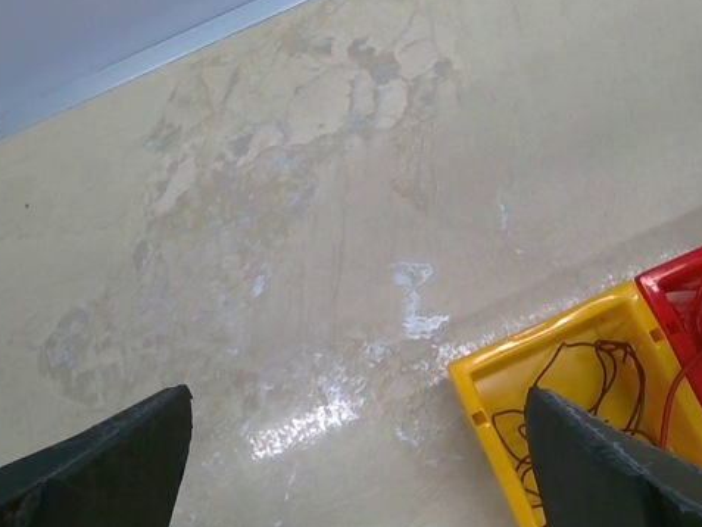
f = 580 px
- Distance, the point at (16,175) to the point at (521,165) in mm? Tell me briefly.
- ~402 millimetres
- Can you tell me whether the point at (351,302) or the point at (16,175) is closer to the camera? Tell me briefly.
- Should be the point at (351,302).
- how far away is the point at (521,165) from the camera in this shot
I need it in mm. Tell me briefly.
- 427 millimetres.
- Depth estimate for the point at (336,44), please. I need it in mm. Tell me briefly.
- About 474 millimetres.
- Distance from camera to the point at (434,451): does it exceed 200 millimetres?
- Yes.
- I want to know how far the point at (262,476) is from the point at (434,451). I need it in mm. Tell me briefly.
- That's roughly 122 millimetres.
